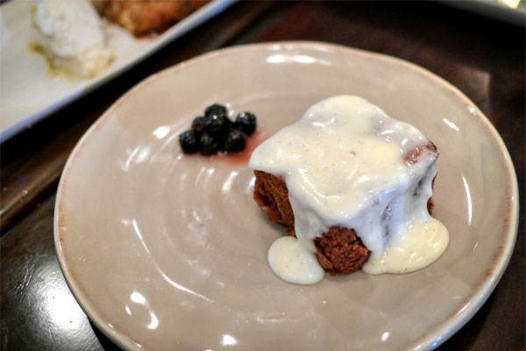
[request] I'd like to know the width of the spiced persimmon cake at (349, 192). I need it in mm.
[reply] 83 mm wide.
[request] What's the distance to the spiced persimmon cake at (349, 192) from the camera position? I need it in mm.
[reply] It's 286 mm away.
